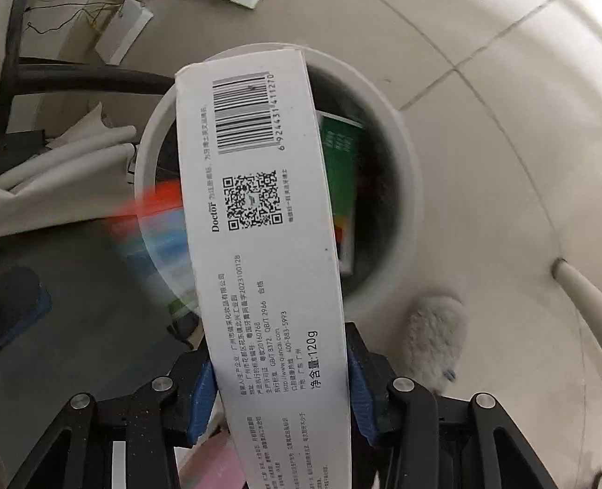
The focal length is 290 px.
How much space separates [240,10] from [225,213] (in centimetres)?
51.1

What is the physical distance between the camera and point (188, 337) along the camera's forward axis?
53.1cm

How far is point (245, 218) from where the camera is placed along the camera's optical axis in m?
0.089

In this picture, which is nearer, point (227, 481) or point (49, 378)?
point (49, 378)

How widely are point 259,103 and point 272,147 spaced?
1.7 cm

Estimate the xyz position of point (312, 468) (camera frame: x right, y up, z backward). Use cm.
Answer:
(0.7, -9.6, -9.6)

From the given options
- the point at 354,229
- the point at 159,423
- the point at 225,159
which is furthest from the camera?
the point at 354,229

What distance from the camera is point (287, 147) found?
8.9 cm

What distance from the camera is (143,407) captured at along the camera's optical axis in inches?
2.41

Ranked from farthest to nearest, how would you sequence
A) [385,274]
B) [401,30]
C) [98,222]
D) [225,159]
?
[98,222] → [401,30] → [385,274] → [225,159]

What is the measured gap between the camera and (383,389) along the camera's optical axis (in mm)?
78

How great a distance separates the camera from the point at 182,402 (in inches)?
2.72

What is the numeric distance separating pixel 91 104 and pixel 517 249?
3.184ft

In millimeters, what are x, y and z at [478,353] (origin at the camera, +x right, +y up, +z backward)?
(353, -207, -454)

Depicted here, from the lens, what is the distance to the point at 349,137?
0.218 metres

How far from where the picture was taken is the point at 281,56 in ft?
0.286

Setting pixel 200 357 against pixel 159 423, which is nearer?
pixel 159 423

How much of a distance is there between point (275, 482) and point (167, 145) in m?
0.270

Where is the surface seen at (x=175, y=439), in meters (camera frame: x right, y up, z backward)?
(-0.034, -0.054, -0.060)

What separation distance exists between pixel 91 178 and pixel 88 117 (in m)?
0.186

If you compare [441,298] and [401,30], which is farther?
[441,298]

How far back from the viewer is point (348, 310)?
21.5 cm
